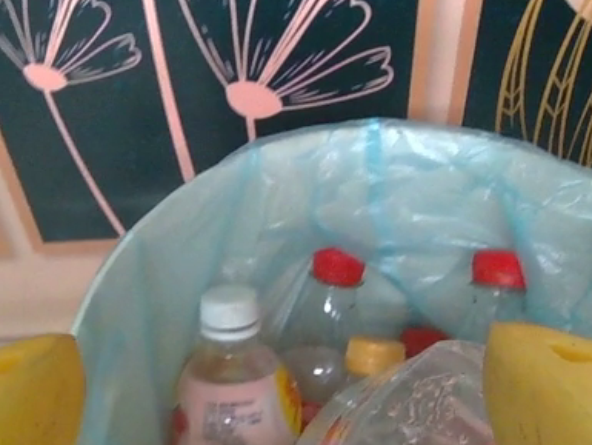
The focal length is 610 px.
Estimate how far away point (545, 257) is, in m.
0.297
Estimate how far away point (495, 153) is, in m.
0.304
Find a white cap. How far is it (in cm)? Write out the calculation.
Pixel: (228, 307)
Endpoints: (200, 313), (259, 313)
Span in pixels = 259 − 200 = 59 px
Physical span ≈ 3.0 cm
Depth = focal length × physical span / span in pixels = 610 × 3.0 / 59 = 31.0 cm
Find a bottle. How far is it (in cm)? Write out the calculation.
Pixel: (234, 416)
Endpoints: (178, 390), (298, 398)
Span in pixels = √((298 − 178)² + (398 − 390)²) = 120 px
Physical span ≈ 6.0 cm
Depth = focal length × physical span / span in pixels = 610 × 6.0 / 120 = 30.5 cm
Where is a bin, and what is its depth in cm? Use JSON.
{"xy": [402, 193], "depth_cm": 33.2}
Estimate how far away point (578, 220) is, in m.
0.283
